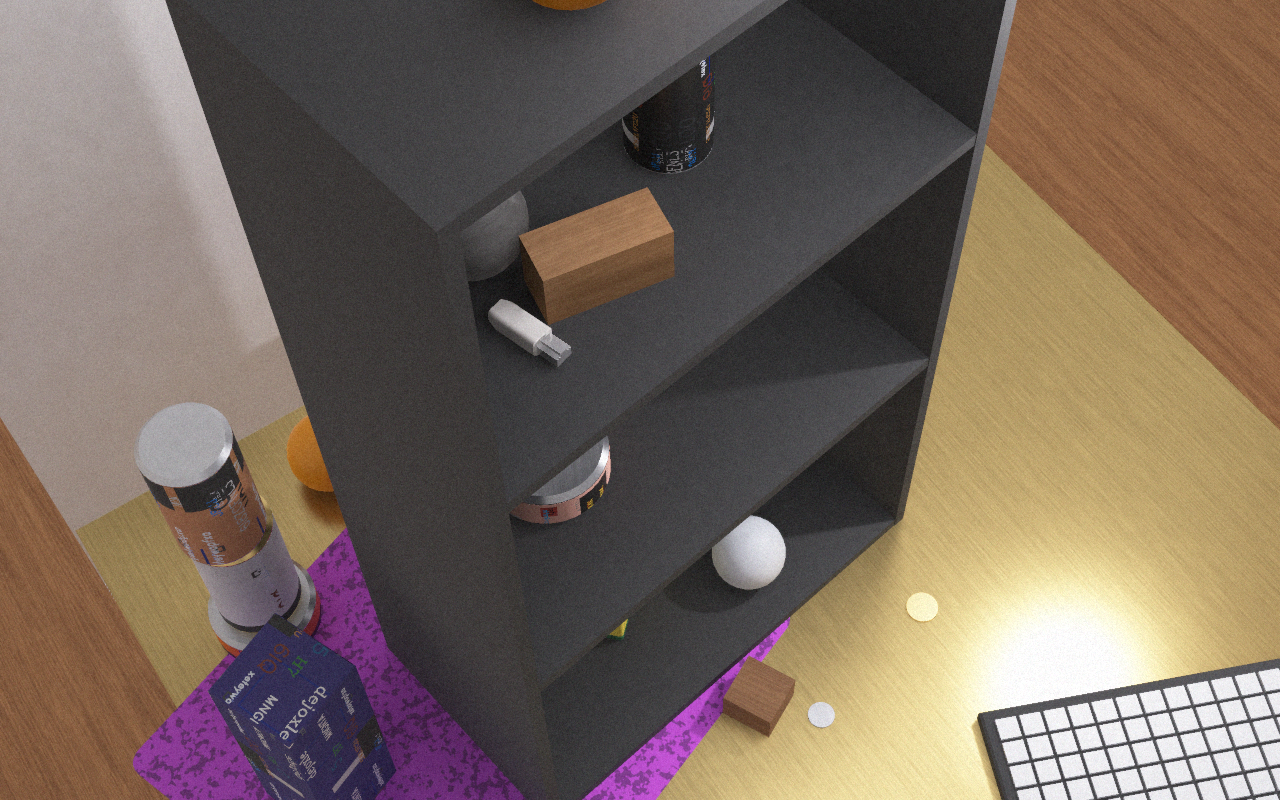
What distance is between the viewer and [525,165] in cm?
72.7

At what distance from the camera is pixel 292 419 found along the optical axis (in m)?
1.52

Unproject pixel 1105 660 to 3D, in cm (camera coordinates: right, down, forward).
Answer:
(36.4, 20.4, 138.7)

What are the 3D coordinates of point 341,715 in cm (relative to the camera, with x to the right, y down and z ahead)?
(-20.3, 21.4, 120.3)

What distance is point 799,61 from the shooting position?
1073 mm

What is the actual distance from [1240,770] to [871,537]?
32.9cm

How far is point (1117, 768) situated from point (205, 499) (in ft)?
2.28

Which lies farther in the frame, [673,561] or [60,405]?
[60,405]

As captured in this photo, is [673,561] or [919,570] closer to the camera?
[673,561]

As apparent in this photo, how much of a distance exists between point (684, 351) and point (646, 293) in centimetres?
4.4

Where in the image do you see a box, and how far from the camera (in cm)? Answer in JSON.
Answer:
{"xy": [303, 718], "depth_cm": 116.2}

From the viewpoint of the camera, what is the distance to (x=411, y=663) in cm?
136.5

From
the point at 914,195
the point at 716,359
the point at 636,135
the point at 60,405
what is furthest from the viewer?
the point at 60,405

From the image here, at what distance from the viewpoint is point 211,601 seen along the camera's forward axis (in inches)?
54.81

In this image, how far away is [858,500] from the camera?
4.773 ft

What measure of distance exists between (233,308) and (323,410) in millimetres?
716

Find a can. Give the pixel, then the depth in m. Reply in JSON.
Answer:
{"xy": [201, 483], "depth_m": 1.174}

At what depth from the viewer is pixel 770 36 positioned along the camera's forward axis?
1085 mm

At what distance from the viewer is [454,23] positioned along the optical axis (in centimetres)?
77.0
